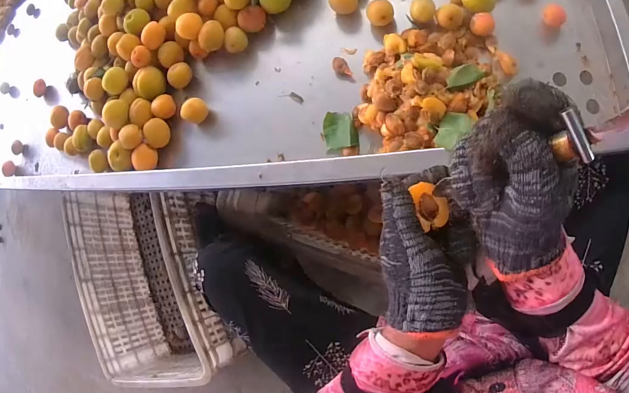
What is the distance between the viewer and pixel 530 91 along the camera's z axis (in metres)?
0.17

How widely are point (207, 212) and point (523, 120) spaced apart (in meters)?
0.54

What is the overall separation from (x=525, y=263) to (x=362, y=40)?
370mm

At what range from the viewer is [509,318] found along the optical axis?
28.1 centimetres

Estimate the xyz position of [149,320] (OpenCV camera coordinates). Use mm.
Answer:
(-461, 355, 901)

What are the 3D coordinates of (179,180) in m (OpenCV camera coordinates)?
(-0.172, -0.014, 0.445)

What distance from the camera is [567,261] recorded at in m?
0.22

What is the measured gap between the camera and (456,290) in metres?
0.27

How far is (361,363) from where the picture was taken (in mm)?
287

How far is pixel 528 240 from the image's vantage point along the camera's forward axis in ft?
0.68

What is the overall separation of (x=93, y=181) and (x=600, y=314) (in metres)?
0.64

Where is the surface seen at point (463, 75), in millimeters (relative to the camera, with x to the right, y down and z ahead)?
(164, -131, 364)

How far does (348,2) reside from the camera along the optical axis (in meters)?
0.42

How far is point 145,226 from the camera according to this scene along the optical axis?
0.98 meters

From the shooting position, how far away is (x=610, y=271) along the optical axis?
0.36 meters
